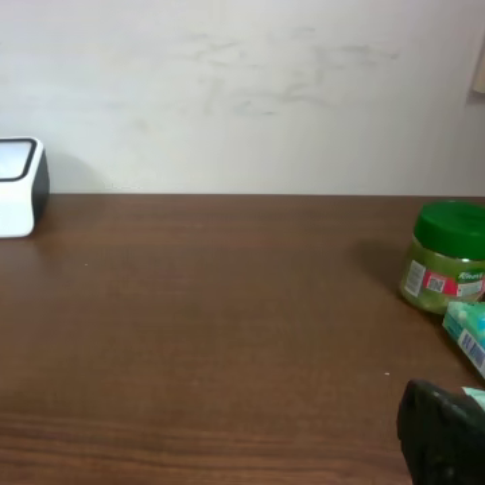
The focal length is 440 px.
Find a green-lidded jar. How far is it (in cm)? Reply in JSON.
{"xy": [460, 229], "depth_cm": 34.8}
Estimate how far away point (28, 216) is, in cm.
51.1
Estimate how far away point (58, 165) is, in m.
0.622
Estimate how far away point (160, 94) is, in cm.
56.7
